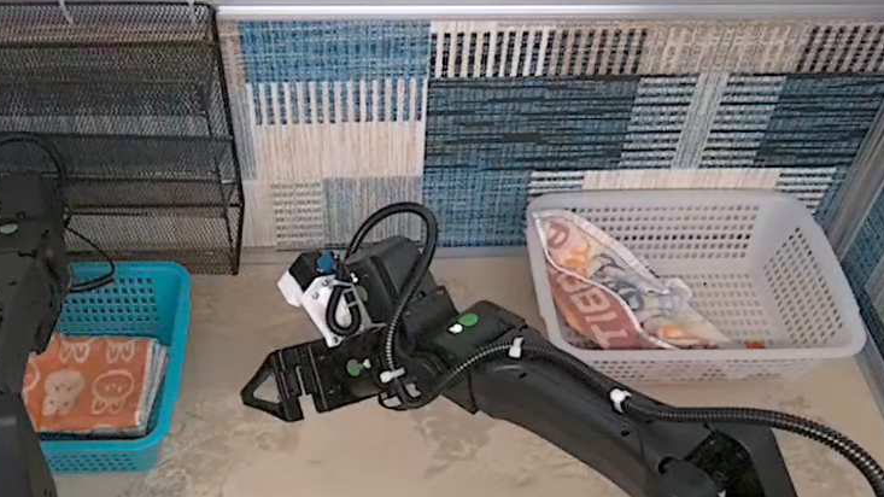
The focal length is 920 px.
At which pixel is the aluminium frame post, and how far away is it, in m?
(853, 220), 1.203 m
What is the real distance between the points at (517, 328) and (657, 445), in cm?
16.0
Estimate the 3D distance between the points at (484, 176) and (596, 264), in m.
0.183
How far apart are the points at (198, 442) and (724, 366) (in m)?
0.600
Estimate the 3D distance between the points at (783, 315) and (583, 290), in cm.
24.9
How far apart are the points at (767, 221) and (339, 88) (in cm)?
56.4
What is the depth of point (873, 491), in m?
0.508
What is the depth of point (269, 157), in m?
1.153
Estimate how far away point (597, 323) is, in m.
1.083
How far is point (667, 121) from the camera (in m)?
1.122
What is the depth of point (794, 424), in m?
0.522
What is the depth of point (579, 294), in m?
1.116
